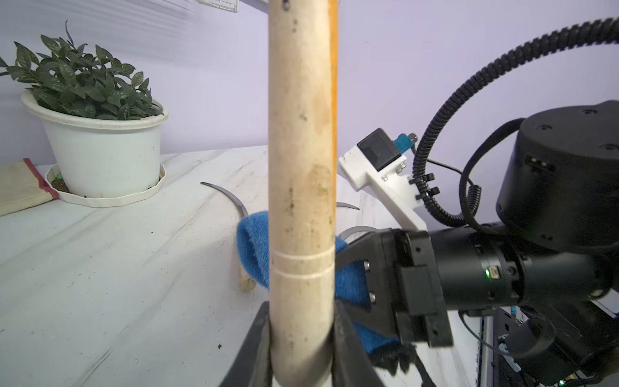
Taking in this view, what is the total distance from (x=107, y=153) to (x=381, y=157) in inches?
15.01

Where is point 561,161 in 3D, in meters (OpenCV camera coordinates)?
(0.135, -0.014, 0.114)

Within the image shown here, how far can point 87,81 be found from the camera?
29.5 cm

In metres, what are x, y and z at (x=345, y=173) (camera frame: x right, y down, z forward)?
(0.036, -0.014, 0.190)

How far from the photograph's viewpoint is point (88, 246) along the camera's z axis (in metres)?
0.298

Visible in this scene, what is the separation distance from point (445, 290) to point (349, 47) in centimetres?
76.7

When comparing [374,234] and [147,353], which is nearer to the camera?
[374,234]

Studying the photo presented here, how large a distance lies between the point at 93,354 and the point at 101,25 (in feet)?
1.596

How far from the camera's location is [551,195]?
0.396 ft

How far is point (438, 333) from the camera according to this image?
0.420 ft

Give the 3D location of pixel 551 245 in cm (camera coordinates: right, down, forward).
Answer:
(15.0, 3.1, 13.2)

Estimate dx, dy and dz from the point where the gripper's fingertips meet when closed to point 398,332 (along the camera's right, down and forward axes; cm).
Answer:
(6.2, 3.8, 4.9)

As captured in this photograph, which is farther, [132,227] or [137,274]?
[132,227]

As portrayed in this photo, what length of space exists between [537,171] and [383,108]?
627mm

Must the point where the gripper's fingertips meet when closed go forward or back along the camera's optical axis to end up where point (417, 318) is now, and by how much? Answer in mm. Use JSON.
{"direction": "forward", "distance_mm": 44}

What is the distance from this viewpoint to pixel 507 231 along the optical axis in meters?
0.151

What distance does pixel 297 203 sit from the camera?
0.201ft

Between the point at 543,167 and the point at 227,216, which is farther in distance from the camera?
the point at 227,216

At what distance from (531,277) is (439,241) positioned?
0.174ft

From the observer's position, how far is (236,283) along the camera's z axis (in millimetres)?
316

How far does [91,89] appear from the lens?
0.953 feet

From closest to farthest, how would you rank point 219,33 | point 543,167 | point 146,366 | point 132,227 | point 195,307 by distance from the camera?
point 543,167, point 146,366, point 195,307, point 132,227, point 219,33

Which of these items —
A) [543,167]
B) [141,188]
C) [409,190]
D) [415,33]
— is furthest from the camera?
[415,33]

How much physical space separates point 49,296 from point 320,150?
0.358 metres

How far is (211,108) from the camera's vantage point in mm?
602

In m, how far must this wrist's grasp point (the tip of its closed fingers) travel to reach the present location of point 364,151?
0.132

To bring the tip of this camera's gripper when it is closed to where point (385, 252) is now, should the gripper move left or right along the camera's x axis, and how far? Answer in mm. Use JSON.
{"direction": "right", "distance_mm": 58}
